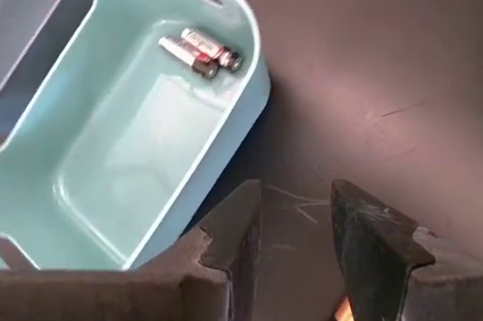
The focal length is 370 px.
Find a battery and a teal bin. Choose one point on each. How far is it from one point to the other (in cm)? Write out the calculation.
Battery: pixel (228, 59), depth ≈ 25.9 cm
Teal bin: pixel (90, 187), depth ≈ 28.9 cm
Offset in the image plane ≈ 14.6 cm
Depth offset = 28.9 - 25.9 = 3.0 cm
Straight-line distance = √(offset in the image plane² + depth offset²) = √(14.6² + 3.0²) = 14.9 cm
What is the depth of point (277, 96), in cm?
26.0
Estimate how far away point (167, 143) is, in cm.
27.7
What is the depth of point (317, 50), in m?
0.258
